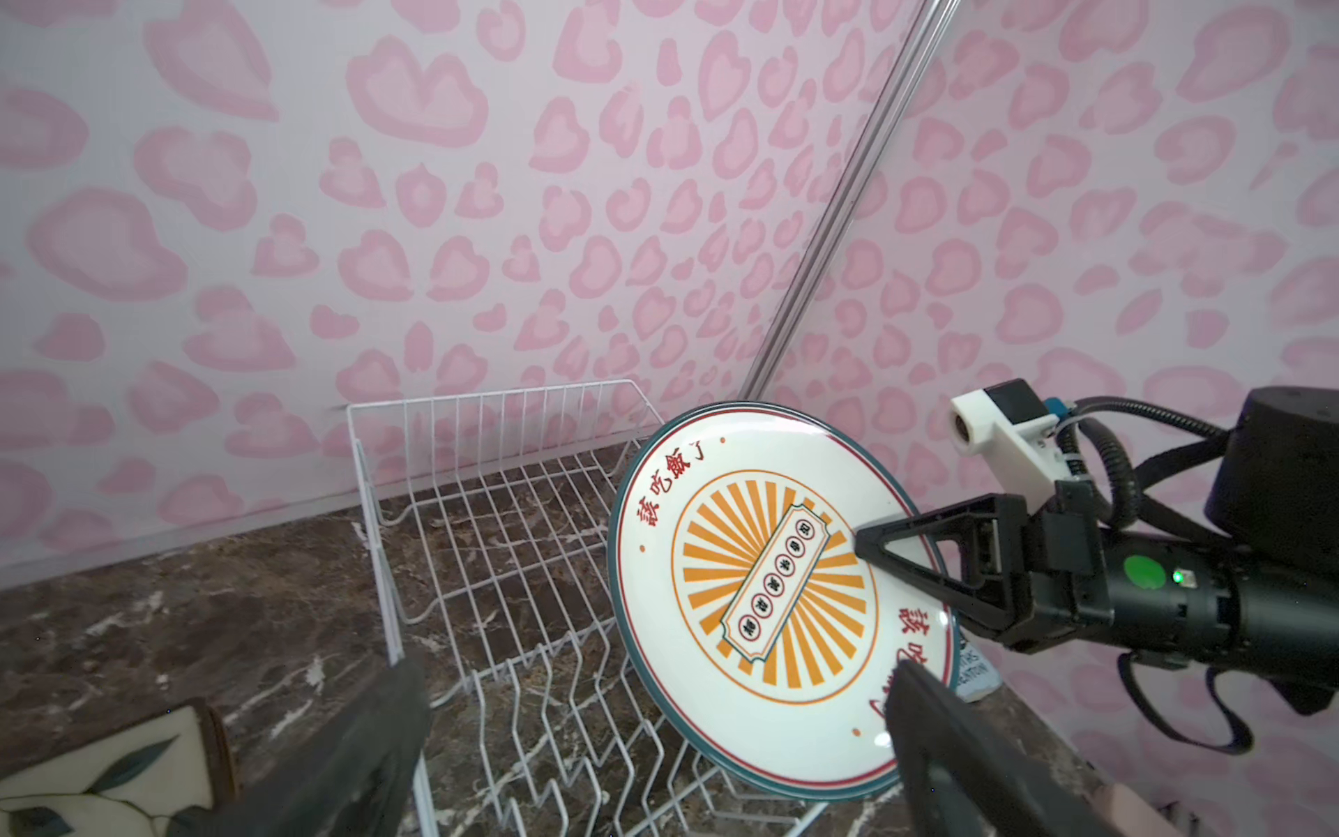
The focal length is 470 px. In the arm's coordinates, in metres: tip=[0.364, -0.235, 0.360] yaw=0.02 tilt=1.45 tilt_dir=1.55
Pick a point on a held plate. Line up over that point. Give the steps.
Held plate: pixel (724, 579)
Spot straight below the gripper: below the image
Gap right in the image: about 0.079 m
Gap up in the image: about 0.124 m
Image right, in the arm's axes = (cos(yaw), sin(yaw)) = (cos(0.02), sin(0.02)) = (1.000, 0.020)
Image up, in the arm's axes = (-sin(yaw), cos(yaw)) = (-0.020, 1.000)
Move = gap right * image right + gap up * image up = 0.079 * (1.000, 0.020) + 0.124 * (-0.020, 1.000) = (0.077, 0.126) m
Goal = tip + move = (0.364, -0.235) + (0.077, 0.126) = (0.441, -0.109) m
Length of the move = sqrt(0.077^2 + 0.126^2) = 0.148 m
Already lined up (within 0.02 m)? 0.148 >= 0.02, so no
